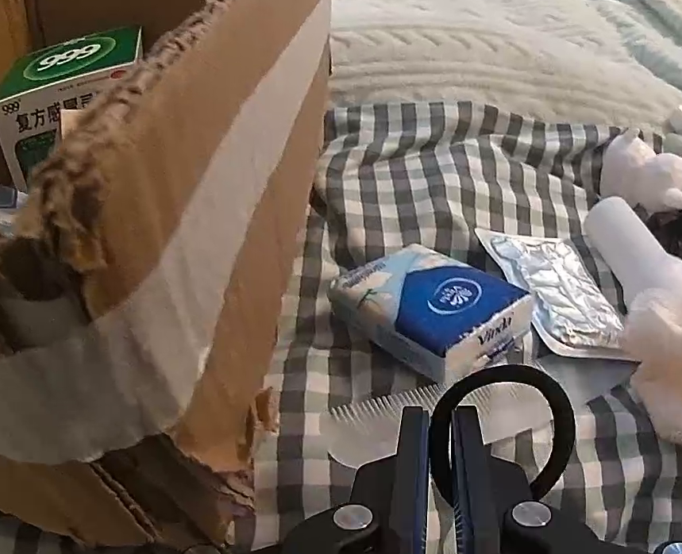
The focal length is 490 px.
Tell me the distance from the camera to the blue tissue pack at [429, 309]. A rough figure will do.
7 in.
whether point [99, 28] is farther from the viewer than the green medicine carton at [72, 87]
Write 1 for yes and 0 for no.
1
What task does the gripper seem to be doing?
Picking up a black ring
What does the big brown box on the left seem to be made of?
Corrugated cardboard
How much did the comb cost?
The photo can't tell us what the comb cost.
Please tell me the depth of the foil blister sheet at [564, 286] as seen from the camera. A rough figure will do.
9 in.
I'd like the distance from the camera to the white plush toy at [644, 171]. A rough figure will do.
10 in.
